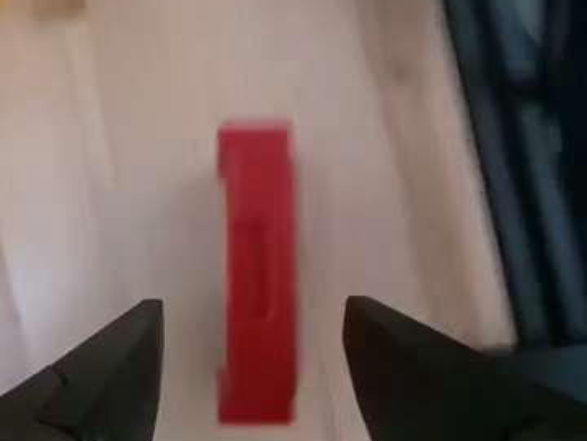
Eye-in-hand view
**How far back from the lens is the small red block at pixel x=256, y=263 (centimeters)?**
approximately 11.4 cm

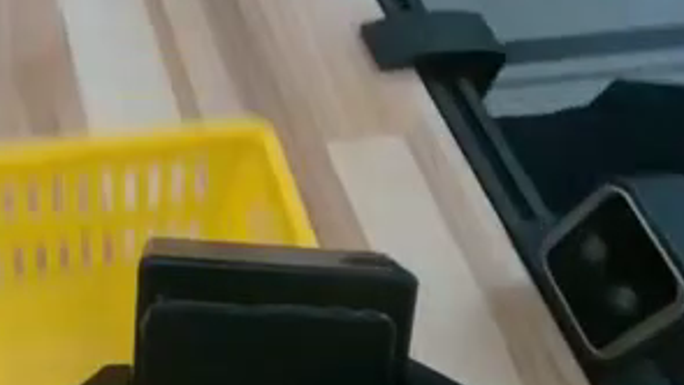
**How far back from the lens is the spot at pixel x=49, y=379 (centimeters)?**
approximately 22.0 cm

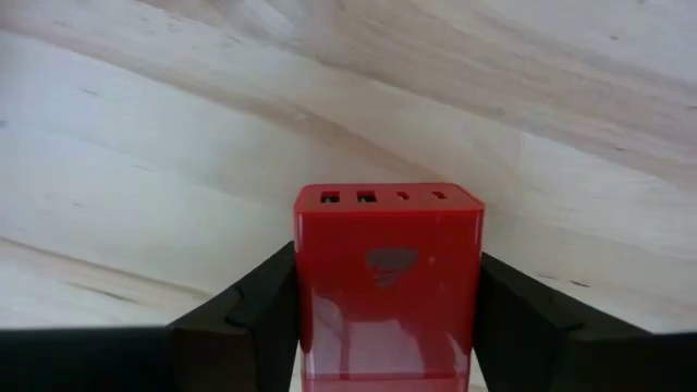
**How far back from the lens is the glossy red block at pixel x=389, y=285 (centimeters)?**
approximately 8.4 cm

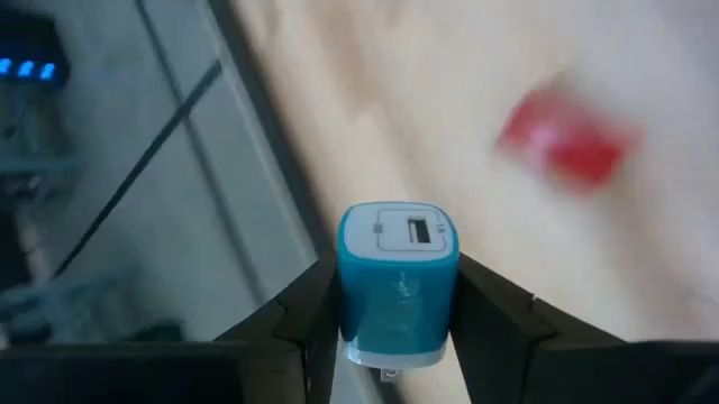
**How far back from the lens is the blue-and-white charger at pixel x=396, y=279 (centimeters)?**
approximately 8.3 cm

